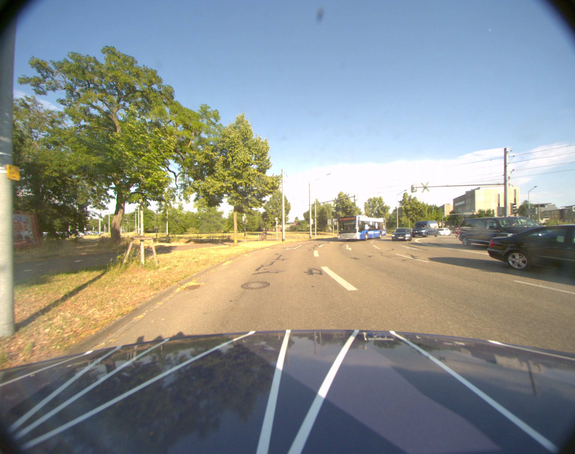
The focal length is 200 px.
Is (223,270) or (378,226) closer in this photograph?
(223,270)

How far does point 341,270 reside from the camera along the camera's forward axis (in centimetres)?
791

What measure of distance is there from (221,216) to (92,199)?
139ft

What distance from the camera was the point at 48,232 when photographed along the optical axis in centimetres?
1800

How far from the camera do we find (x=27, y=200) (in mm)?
16632

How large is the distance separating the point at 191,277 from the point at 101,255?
10.1 meters

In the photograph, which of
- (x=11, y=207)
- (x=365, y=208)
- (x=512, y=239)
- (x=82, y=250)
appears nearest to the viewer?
(x=512, y=239)

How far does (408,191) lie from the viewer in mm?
44778

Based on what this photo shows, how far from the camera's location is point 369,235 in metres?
25.0

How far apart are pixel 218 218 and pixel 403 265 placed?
5918 cm

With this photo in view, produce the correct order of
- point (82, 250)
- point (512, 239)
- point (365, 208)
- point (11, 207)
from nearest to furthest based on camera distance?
point (512, 239) → point (82, 250) → point (11, 207) → point (365, 208)

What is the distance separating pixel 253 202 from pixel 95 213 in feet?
55.5

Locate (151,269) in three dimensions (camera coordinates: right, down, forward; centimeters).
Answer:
(-495, 146, 729)

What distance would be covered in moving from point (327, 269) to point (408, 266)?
354 cm

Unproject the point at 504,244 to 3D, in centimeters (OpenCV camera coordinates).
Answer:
(715, 50, 669)

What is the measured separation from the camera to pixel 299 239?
3320 centimetres

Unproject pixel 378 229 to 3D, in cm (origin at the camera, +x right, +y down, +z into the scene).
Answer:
(1236, -1, 2775)

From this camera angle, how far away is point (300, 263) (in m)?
9.78

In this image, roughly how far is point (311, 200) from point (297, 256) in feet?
65.7

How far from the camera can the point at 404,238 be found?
21.6 m

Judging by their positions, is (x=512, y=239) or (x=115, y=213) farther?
(x=115, y=213)

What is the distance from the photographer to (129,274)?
6.91 m
